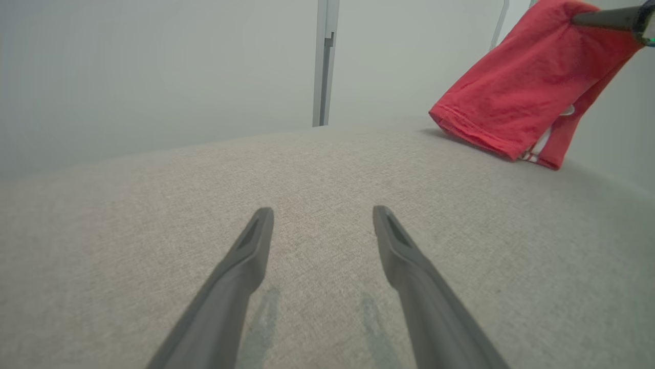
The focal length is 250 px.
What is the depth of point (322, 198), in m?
0.198
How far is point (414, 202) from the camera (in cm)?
20.5
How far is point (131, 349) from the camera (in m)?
0.097
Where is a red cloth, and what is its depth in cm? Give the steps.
Pixel: (549, 69)
Edge pixels: (492, 49), (584, 112)
Span in the image = √((584 − 492)² + (112 − 49)²) = 112 px
True span ≈ 14.0 cm
Distance from the camera = focal length × true span / span in the image = 250 × 14.0 / 112 = 31.2 cm
